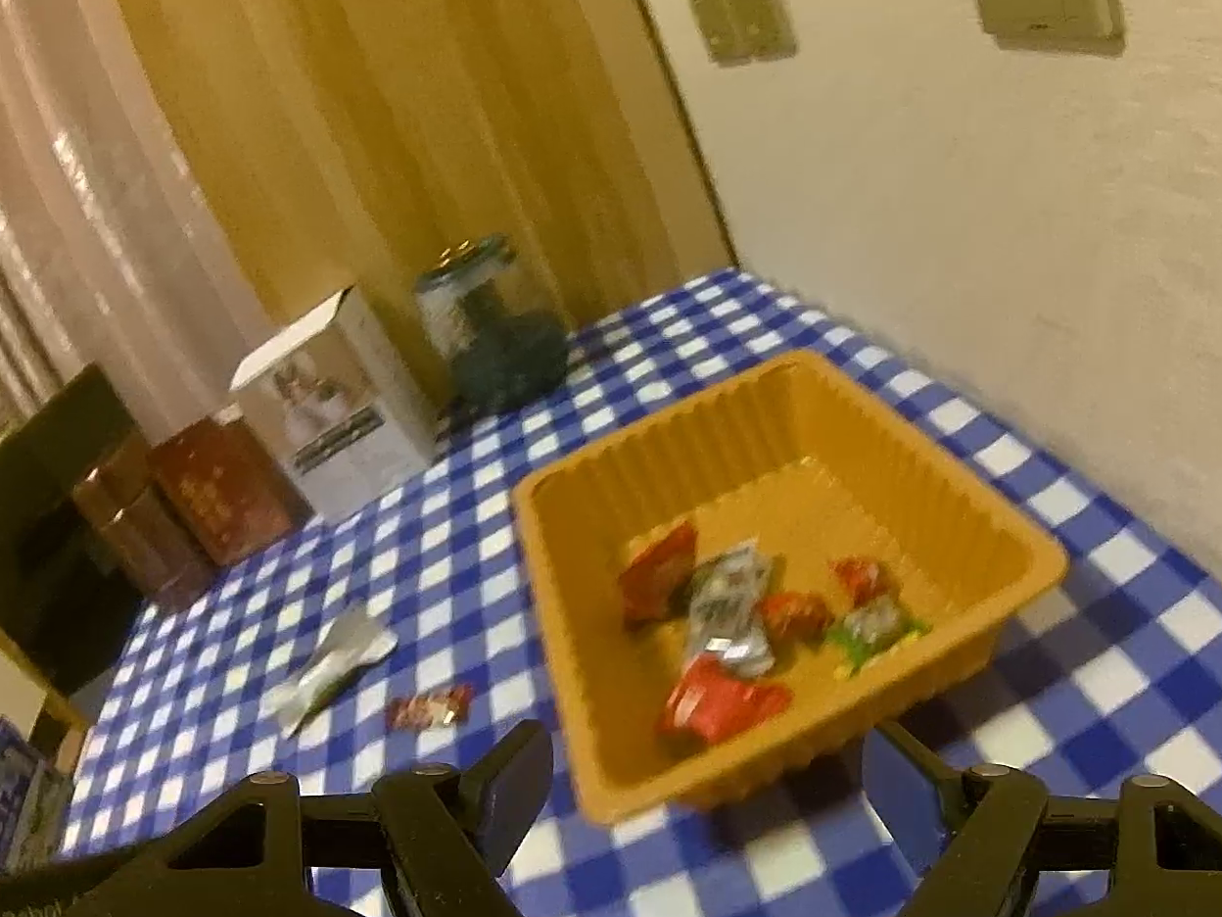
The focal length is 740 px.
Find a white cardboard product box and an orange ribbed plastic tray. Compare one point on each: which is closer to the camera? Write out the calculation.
White cardboard product box: at (326, 392), depth ≈ 60.5 cm
Orange ribbed plastic tray: at (783, 454), depth ≈ 48.4 cm
Comparison: 48.4 < 60.5
Closer to the camera: orange ribbed plastic tray
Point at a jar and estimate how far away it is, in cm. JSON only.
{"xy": [490, 316], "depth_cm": 65.3}
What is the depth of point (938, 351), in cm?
49.1
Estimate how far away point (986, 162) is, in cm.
32.5
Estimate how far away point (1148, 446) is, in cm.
31.9
